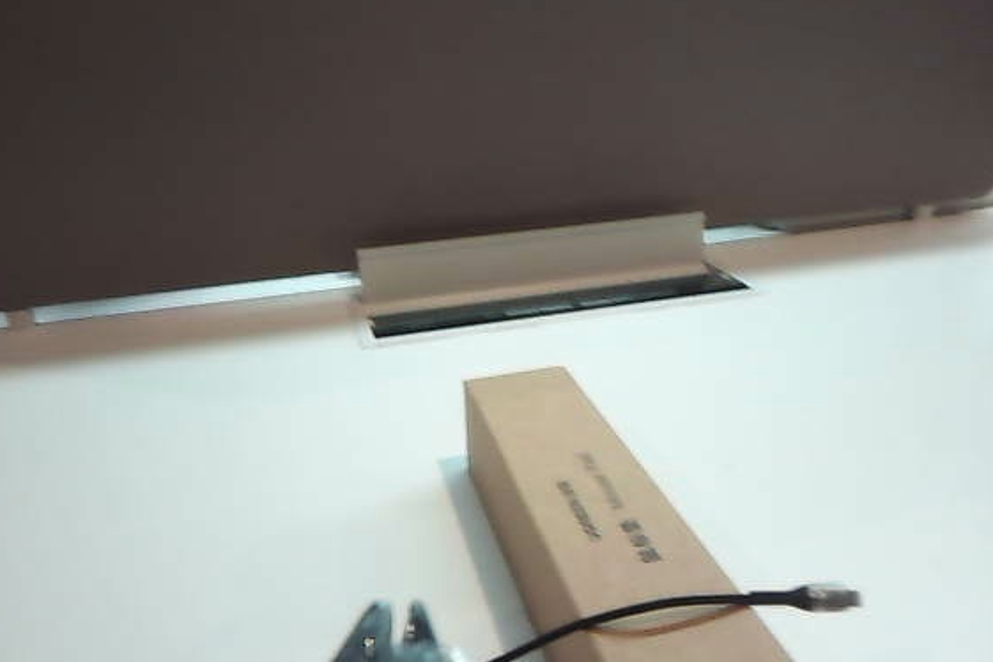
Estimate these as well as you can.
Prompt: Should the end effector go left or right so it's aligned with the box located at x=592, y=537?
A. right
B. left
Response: A. right

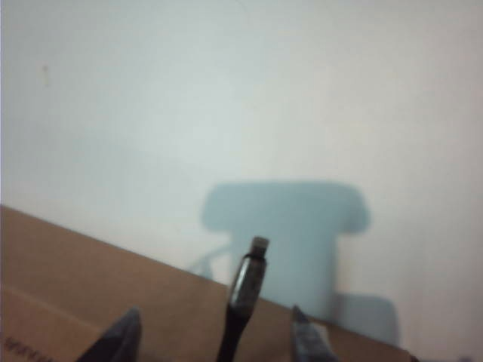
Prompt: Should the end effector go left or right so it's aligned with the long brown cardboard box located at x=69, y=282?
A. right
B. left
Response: B. left

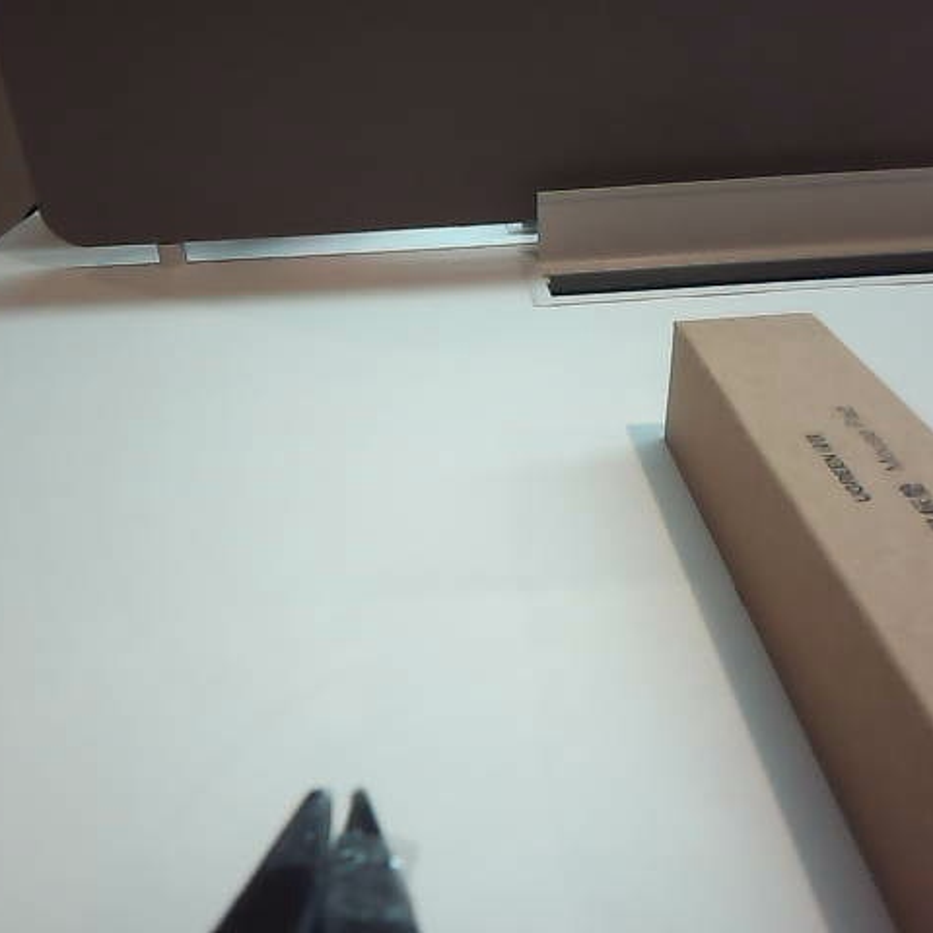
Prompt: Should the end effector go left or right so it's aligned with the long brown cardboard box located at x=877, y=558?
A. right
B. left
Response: A. right

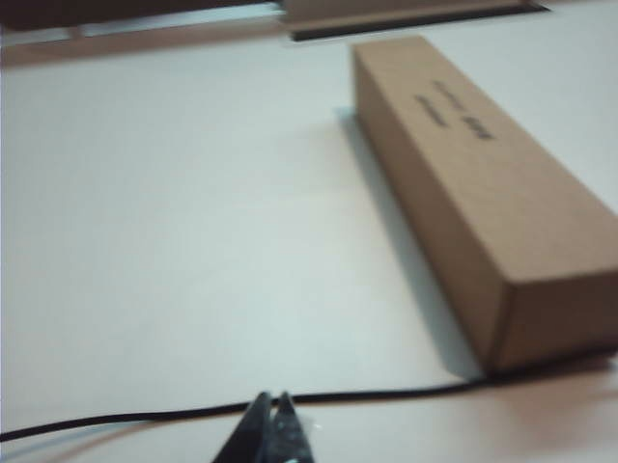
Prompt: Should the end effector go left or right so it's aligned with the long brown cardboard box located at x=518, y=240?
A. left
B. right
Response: B. right

